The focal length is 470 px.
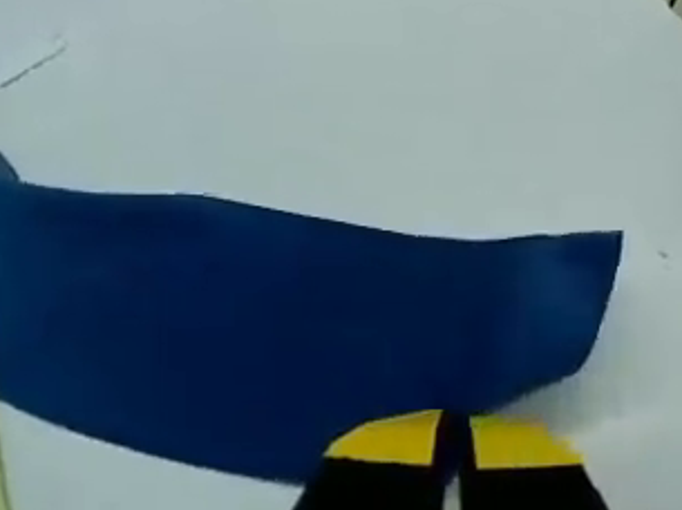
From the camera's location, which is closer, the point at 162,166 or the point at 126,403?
the point at 126,403

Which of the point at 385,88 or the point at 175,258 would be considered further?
the point at 385,88

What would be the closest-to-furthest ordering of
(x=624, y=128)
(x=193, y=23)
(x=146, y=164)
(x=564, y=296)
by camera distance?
(x=564, y=296)
(x=624, y=128)
(x=146, y=164)
(x=193, y=23)

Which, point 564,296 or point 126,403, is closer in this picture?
point 564,296

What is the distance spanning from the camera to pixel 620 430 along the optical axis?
132 mm

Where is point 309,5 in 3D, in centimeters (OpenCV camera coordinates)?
(-2.7, -16.3, 28.1)

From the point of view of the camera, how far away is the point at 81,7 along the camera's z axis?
408mm

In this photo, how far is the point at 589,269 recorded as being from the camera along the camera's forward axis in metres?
0.13

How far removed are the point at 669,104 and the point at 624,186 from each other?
0.198 feet

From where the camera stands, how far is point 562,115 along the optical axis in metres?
0.19

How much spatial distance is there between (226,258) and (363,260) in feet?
0.19

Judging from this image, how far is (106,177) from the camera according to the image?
0.26 meters

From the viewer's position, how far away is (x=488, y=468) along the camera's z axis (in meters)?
0.09

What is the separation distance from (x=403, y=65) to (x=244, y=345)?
6.35 inches

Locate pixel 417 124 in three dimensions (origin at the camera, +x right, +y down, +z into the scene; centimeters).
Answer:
(3.5, -6.1, 21.2)

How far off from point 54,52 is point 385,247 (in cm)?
41.1

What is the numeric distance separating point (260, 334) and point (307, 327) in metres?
0.02

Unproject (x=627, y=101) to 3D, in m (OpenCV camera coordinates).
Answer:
(0.135, -0.072, 0.186)

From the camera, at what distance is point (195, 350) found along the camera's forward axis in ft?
0.58

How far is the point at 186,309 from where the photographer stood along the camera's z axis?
0.611ft

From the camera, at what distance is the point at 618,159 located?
175mm

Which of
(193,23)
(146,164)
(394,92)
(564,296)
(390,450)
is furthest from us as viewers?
(193,23)

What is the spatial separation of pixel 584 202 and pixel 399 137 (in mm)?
89
